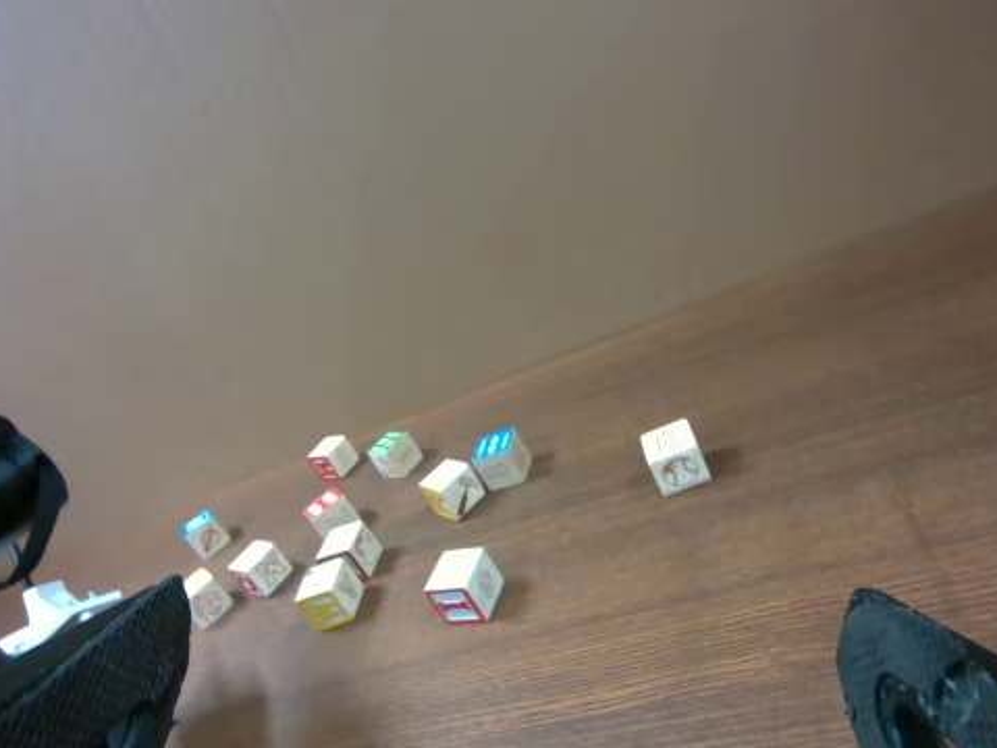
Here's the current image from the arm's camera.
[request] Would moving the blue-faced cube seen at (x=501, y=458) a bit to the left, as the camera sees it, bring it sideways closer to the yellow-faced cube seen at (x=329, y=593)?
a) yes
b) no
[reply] a) yes
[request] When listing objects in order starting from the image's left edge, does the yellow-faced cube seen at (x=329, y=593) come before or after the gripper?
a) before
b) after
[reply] a) before
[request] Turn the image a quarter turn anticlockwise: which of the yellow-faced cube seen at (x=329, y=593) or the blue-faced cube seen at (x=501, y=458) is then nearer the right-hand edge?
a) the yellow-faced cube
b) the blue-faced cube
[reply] a) the yellow-faced cube
